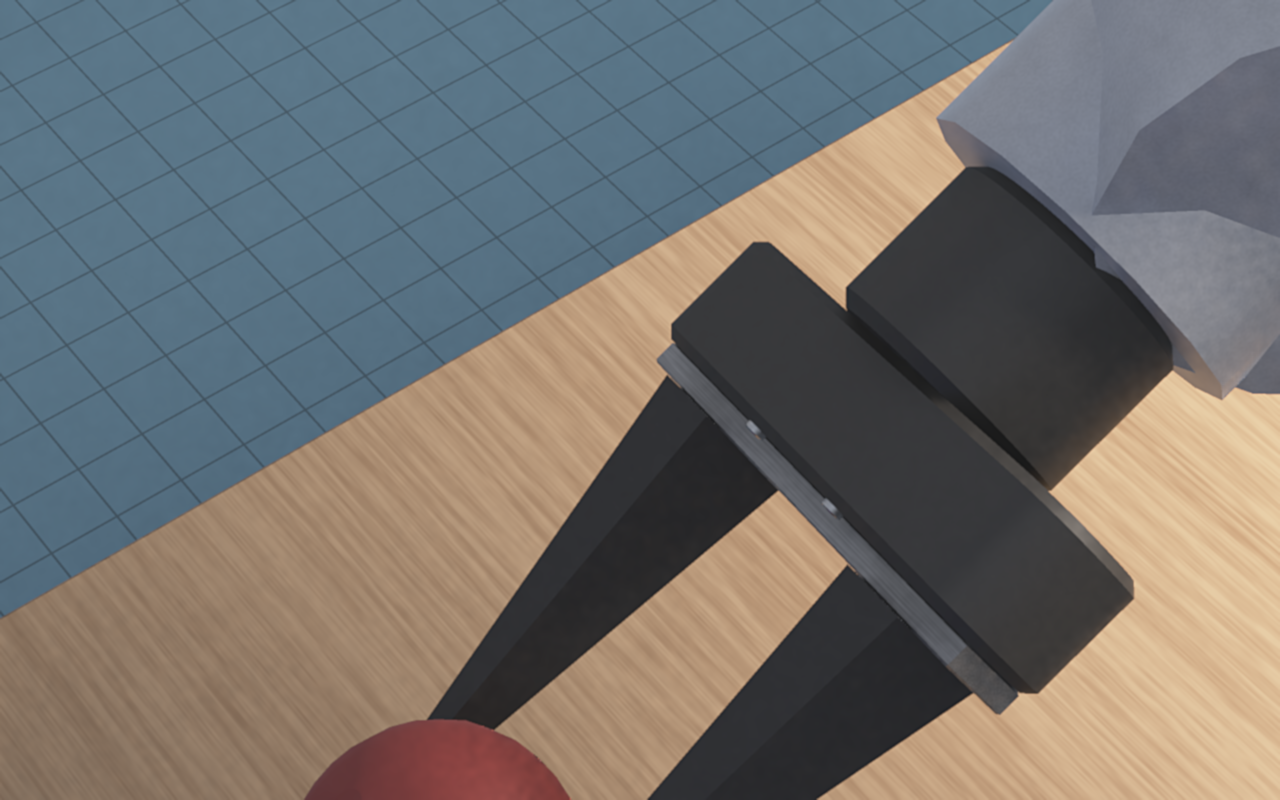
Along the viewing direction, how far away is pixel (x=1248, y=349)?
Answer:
52.9 cm
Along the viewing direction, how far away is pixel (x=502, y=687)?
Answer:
58.0 cm
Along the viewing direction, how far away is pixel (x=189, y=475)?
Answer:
153.2 cm
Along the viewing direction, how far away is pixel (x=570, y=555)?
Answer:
57.7 cm
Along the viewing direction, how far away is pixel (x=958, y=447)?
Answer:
51.2 cm
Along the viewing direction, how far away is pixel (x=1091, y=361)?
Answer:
52.5 cm
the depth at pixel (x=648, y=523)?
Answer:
57.6 cm
